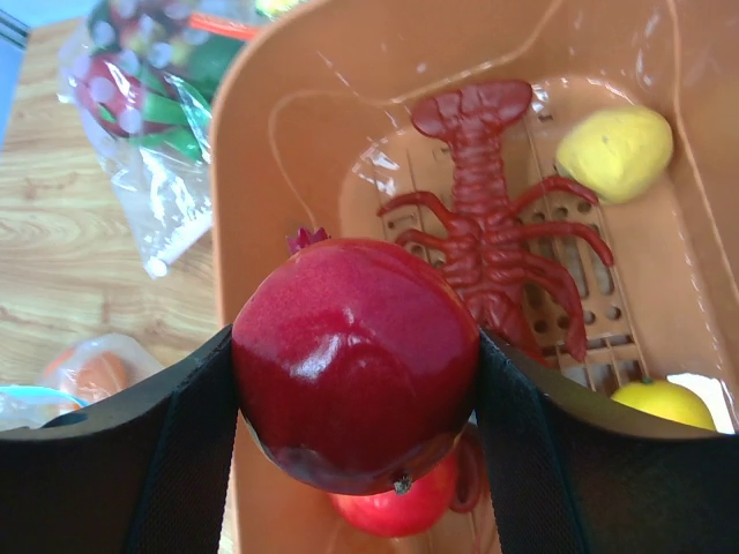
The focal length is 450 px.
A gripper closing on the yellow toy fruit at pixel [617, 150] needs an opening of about 5 cm.
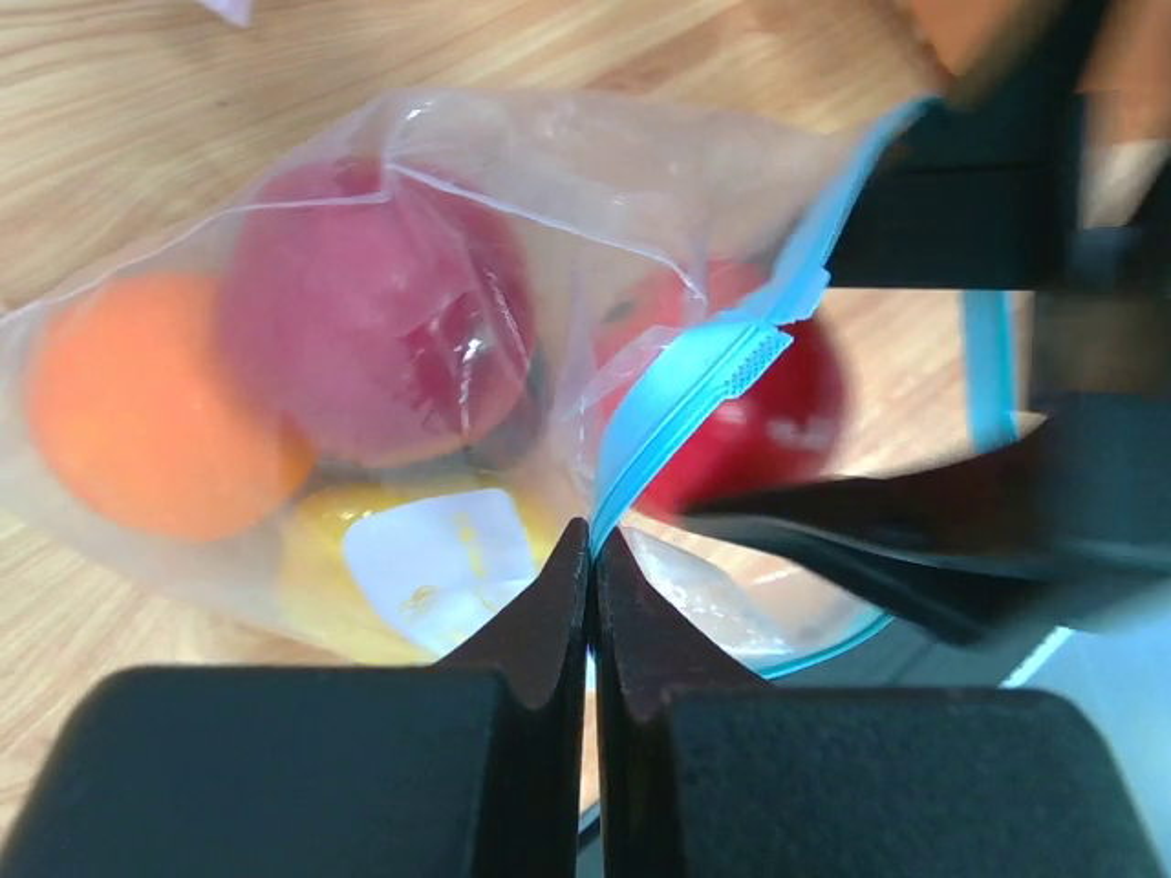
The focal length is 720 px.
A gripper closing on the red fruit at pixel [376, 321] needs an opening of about 11 cm.
